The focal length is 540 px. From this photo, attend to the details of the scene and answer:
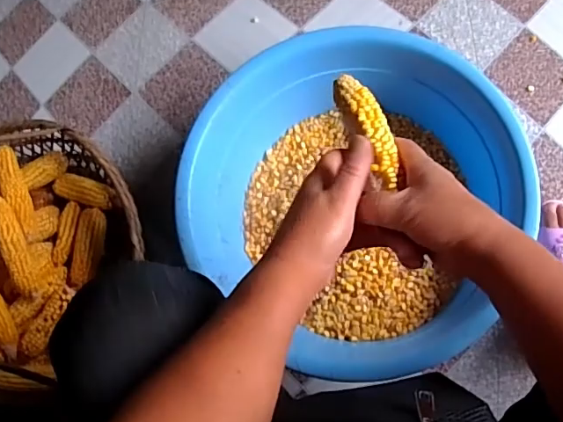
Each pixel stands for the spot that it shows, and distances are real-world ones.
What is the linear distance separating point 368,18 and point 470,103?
30.1 centimetres

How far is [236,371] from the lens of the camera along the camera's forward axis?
1.101ft

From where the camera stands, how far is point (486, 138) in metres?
0.676

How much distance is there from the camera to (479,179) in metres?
0.727

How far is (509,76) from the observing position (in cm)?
82.4

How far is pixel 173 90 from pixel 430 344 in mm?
592

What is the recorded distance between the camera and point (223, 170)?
749 millimetres

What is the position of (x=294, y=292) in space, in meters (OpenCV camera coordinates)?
(0.009, 0.057, 0.375)

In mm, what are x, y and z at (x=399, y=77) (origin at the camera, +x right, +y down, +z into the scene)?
(166, -191, 738)

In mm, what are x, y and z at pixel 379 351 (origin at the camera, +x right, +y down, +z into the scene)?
(127, 181, 672)

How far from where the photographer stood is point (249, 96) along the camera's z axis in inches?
28.23

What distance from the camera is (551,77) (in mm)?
811

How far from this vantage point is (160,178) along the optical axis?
2.931 feet

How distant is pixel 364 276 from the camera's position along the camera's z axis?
0.718m
